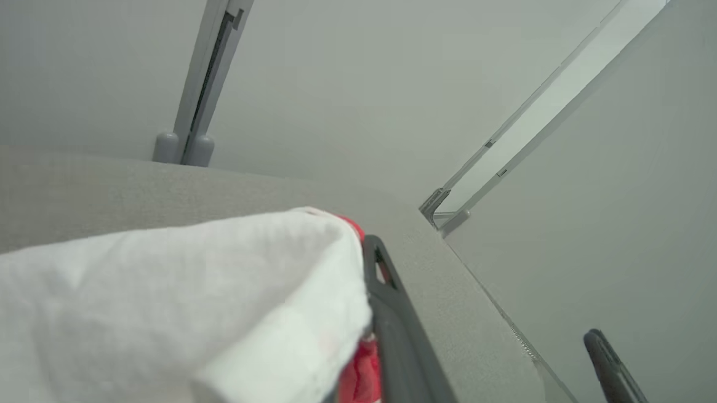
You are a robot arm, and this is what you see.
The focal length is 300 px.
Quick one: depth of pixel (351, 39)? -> 670 mm
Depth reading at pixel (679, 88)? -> 754 mm
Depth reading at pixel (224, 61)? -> 572 mm
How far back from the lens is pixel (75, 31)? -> 434 mm
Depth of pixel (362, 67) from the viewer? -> 737 mm
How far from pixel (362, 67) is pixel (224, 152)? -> 382 mm
